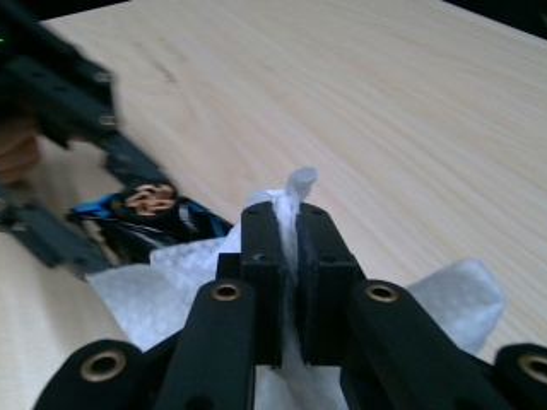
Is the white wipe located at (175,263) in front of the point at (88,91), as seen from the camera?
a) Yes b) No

a

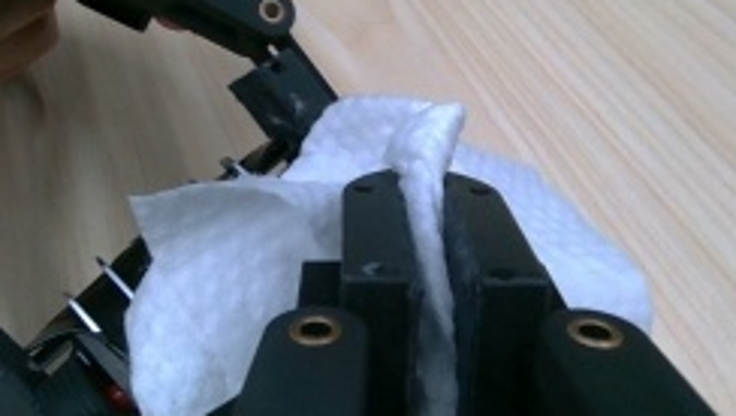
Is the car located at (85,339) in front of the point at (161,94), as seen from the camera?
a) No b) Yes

b

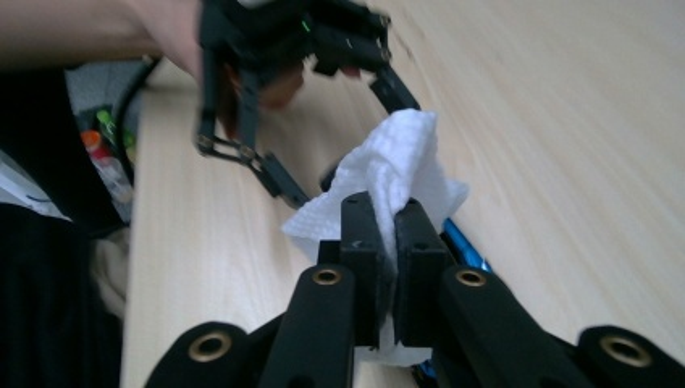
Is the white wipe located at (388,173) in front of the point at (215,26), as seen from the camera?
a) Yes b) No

a

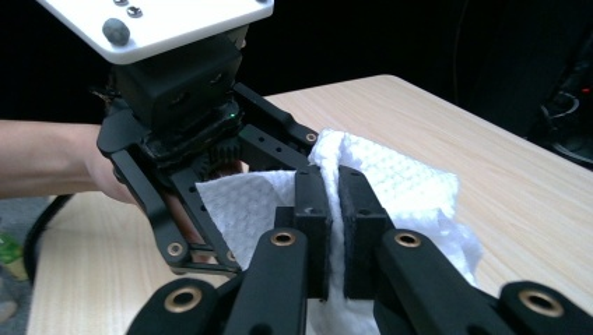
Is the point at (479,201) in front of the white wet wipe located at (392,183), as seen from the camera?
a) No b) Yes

a

